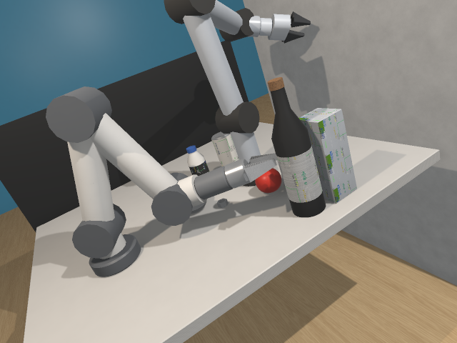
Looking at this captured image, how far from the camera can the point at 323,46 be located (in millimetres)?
1139

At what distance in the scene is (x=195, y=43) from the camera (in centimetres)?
80.0

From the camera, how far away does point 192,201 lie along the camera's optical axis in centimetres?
75.0

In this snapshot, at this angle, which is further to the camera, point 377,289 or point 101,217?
point 377,289

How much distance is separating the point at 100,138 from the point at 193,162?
0.372m

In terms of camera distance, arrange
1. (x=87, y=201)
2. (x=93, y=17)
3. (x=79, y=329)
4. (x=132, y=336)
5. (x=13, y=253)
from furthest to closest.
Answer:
1. (x=93, y=17)
2. (x=13, y=253)
3. (x=87, y=201)
4. (x=79, y=329)
5. (x=132, y=336)

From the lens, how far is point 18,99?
347.0 centimetres

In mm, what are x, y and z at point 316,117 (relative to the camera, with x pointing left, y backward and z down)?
(-184, -683, -112)

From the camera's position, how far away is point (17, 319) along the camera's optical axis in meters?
1.777

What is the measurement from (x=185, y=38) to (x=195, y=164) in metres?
3.495

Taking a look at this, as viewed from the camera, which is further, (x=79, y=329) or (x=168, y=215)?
(x=168, y=215)

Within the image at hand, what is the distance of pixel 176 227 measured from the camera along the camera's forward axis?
2.853 feet

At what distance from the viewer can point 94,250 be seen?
74.5 centimetres

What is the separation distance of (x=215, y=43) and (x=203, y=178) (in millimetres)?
331

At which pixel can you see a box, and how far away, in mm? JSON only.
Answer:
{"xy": [330, 152], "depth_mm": 691}

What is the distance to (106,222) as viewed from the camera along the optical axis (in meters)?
0.742

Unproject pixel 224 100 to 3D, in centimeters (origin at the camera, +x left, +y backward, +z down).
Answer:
(1.0, -85.6, -18.6)

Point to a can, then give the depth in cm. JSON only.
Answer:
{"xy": [224, 148], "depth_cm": 105.3}

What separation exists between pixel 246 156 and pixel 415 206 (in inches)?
25.22
